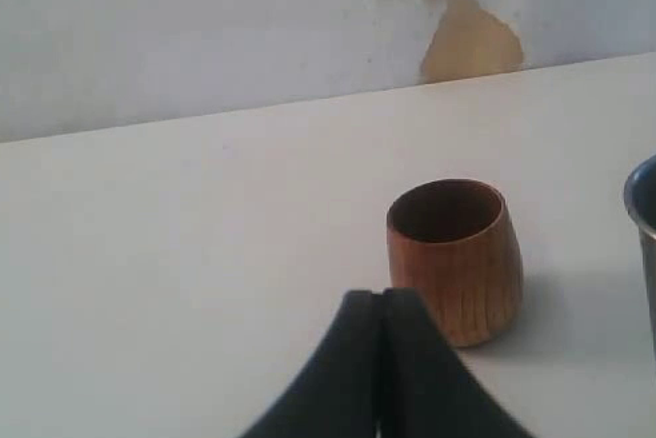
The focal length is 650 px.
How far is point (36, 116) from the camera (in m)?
0.821
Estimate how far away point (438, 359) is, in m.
0.089
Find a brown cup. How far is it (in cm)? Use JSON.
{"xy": [454, 250], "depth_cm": 32.0}
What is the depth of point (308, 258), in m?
0.465
